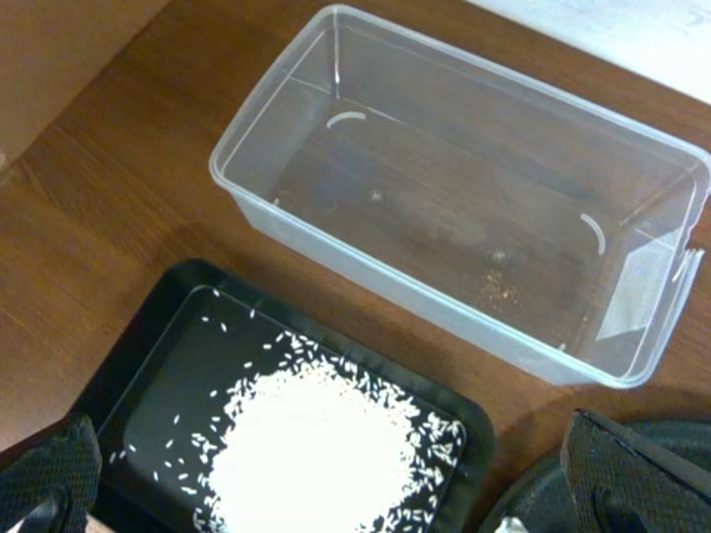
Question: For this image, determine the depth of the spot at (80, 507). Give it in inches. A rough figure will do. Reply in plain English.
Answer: The spot at (80, 507) has a depth from the camera of 3 inches.

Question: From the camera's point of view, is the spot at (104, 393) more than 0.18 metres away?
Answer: Yes.

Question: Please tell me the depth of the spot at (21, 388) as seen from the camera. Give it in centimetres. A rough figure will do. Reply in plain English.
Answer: The spot at (21, 388) sits 37 centimetres from the camera.

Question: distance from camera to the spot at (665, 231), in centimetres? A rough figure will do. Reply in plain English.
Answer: Relative to the camera, the spot at (665, 231) sits at a depth of 35 centimetres.

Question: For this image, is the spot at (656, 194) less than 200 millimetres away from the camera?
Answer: No.

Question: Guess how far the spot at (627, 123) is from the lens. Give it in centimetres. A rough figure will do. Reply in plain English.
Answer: The spot at (627, 123) appears at a camera distance of 35 centimetres.

